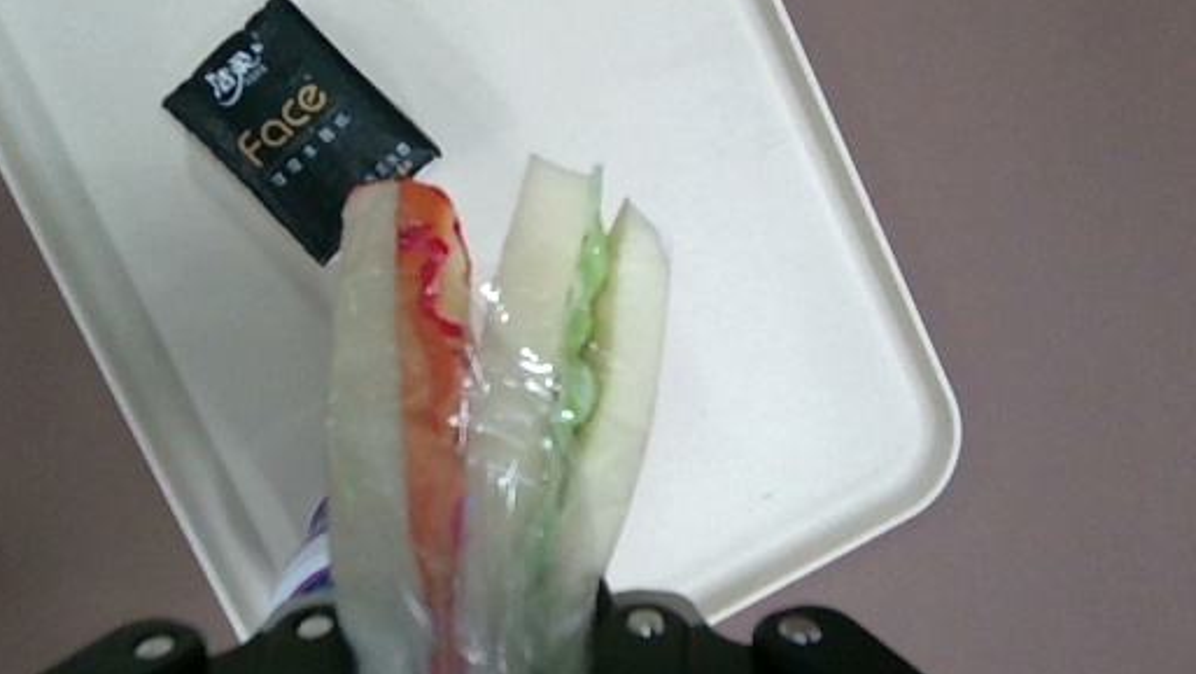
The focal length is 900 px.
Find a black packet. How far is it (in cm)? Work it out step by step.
Pixel: (301, 127)
Opposite edges: (242, 185), (357, 72)
Apparent size = √((357 - 242)² + (185 - 72)²) = 161 px
Real size ≈ 5.2 cm
Distance from the camera = focal length × real size / apparent size = 900 × 5.2 / 161 = 29.1 cm
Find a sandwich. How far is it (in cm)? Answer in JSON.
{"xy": [500, 446], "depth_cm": 12.2}
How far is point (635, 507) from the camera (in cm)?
33.0
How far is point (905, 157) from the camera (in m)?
0.345
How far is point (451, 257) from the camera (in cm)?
13.9
